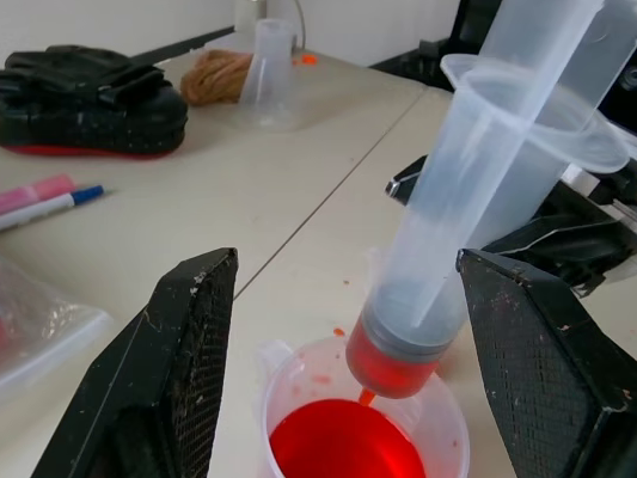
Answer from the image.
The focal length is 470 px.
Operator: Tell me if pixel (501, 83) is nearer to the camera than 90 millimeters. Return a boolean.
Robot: False
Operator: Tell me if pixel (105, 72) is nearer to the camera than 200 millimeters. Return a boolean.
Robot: False
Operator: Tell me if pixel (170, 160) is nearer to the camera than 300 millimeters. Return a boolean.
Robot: False
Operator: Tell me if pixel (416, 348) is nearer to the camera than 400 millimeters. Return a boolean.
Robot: True
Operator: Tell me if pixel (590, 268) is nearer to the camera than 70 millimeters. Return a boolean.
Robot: False
